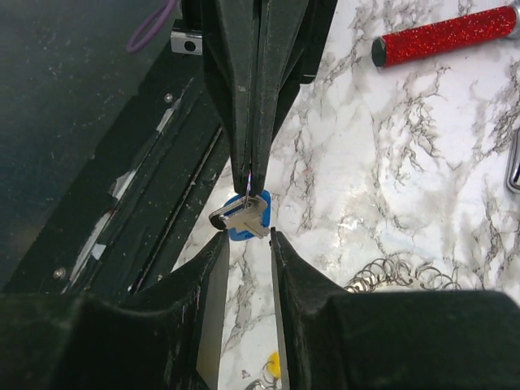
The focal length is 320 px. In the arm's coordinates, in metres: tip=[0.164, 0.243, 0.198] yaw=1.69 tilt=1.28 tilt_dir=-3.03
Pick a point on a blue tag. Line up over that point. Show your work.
Blue tag: pixel (236, 236)
Where the gripper would land: (249, 238)
Offset right in the image ≈ -0.006 m
Offset up in the image ≈ 0.001 m
Image right, in the arm's axes = (cos(yaw), sin(yaw)) = (cos(1.69), sin(1.69)) = (-0.119, 0.993)
Image up, in the arm's axes = (-sin(yaw), cos(yaw)) = (-0.993, -0.119)
Move = offset right · image right + offset up · image up = -0.006 · (-0.119, 0.993) + 0.001 · (-0.993, -0.119) = (0.000, -0.006) m
Goal = tip + move = (0.164, 0.243) + (0.000, -0.006) = (0.164, 0.237) m
Length of the move = √(0.000² + (-0.006)²) = 0.006 m
Lined up already (within 0.02 m)? 0.006 < 0.02, so yes
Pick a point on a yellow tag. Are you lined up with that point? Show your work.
Yellow tag: pixel (273, 363)
Where the gripper would land: (249, 238)
Offset right in the image ≈ 0.016 m
Offset up in the image ≈ -0.065 m
Image right, in the arm's axes = (cos(yaw), sin(yaw)) = (cos(1.69), sin(1.69)) = (-0.119, 0.993)
Image up, in the arm's axes = (-sin(yaw), cos(yaw)) = (-0.993, -0.119)
Move = offset right · image right + offset up · image up = 0.016 · (-0.119, 0.993) + (-0.065) · (-0.993, -0.119) = (0.063, 0.024) m
Goal = tip + move = (0.164, 0.243) + (0.063, 0.024) = (0.227, 0.267) m
Length of the move = √(0.063² + 0.024²) = 0.067 m
Lined up (within 0.02 m)? 0.067 ≥ 0.02, so no
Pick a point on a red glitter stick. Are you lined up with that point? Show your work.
Red glitter stick: pixel (419, 42)
Where the gripper would land: (249, 238)
Offset right in the image ≈ 0.214 m
Offset up in the image ≈ 0.302 m
Image right, in the arm's axes = (cos(yaw), sin(yaw)) = (cos(1.69), sin(1.69)) = (-0.119, 0.993)
Image up, in the arm's axes = (-sin(yaw), cos(yaw)) = (-0.993, -0.119)
Move = offset right · image right + offset up · image up = 0.214 · (-0.119, 0.993) + 0.302 · (-0.993, -0.119) = (-0.325, 0.177) m
Goal = tip + move = (0.164, 0.243) + (-0.325, 0.177) = (-0.161, 0.420) m
Length of the move = √((-0.325)² + 0.177²) = 0.370 m
Lined up (within 0.02 m)? 0.370 ≥ 0.02, so no
